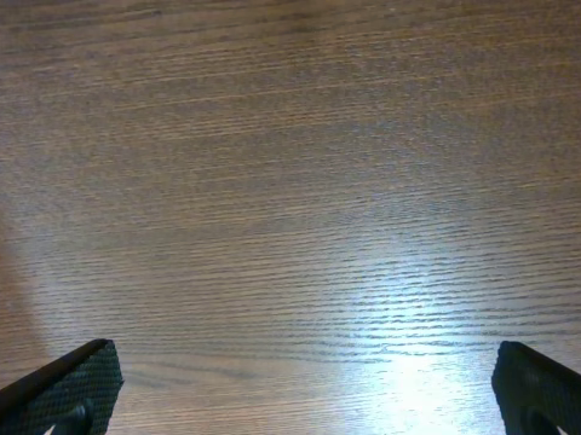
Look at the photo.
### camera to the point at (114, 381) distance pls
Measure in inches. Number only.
3.7

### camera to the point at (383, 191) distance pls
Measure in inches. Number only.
7.2

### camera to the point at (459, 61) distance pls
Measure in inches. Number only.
6.4

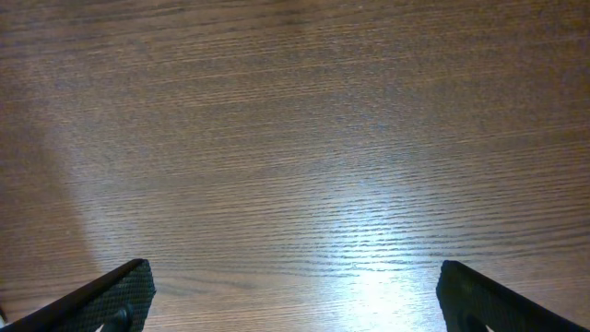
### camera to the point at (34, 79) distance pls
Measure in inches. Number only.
6.5

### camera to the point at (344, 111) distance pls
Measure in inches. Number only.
6.9

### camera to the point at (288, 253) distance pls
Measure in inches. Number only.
8.3

